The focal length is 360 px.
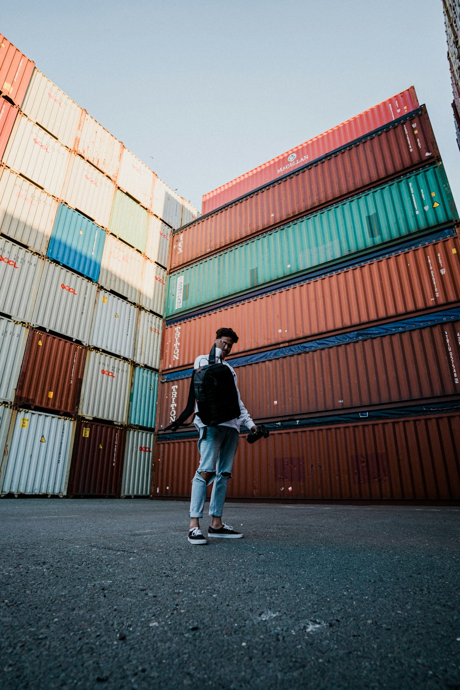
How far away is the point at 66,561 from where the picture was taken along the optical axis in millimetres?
2438

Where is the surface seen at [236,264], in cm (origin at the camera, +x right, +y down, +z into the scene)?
(24, -313, 1395)

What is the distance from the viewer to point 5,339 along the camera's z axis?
11.1 meters

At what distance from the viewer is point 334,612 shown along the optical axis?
63.4 inches

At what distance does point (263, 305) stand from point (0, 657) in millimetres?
11679

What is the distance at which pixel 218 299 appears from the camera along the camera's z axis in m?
13.9

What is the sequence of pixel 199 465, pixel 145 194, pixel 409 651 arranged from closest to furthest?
pixel 409 651
pixel 199 465
pixel 145 194

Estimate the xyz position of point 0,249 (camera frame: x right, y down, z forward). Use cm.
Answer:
(-739, -308, 1152)

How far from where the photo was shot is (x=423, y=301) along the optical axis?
9398 mm

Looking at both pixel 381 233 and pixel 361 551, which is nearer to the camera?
pixel 361 551

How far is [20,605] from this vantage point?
5.29 feet

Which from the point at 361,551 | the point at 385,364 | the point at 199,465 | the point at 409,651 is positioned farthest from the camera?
the point at 385,364

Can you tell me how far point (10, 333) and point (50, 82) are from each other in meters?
10.7

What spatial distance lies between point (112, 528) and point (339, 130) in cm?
1574

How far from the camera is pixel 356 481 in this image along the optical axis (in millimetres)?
9070

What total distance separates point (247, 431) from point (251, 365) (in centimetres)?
215

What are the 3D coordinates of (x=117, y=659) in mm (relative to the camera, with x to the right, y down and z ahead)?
(-369, 1034, 1176)

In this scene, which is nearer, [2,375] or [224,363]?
[224,363]

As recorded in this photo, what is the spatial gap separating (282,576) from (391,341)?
8.51 metres

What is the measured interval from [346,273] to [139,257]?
9690 millimetres

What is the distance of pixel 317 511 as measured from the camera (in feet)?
21.6

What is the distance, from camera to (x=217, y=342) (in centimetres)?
397
